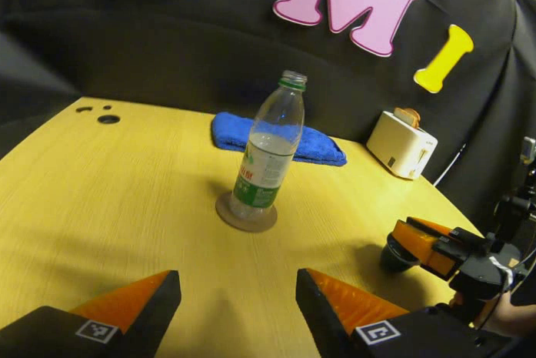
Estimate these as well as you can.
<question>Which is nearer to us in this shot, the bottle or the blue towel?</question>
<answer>bottle</answer>
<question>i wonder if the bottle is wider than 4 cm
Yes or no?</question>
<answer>Yes</answer>
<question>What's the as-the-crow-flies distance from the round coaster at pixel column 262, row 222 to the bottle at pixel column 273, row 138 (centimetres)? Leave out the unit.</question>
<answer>16.1</answer>
